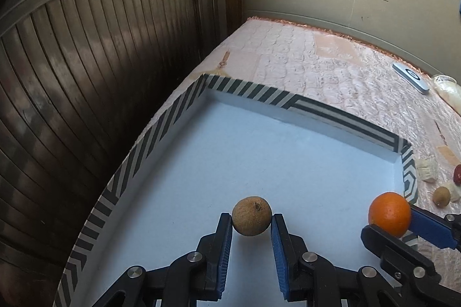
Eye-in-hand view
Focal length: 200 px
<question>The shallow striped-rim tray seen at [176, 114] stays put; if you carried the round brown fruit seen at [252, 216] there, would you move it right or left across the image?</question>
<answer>left</answer>
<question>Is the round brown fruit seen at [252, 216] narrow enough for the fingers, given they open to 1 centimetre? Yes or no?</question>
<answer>no</answer>
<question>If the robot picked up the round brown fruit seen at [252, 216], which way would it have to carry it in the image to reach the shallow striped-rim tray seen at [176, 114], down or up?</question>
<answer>up</answer>
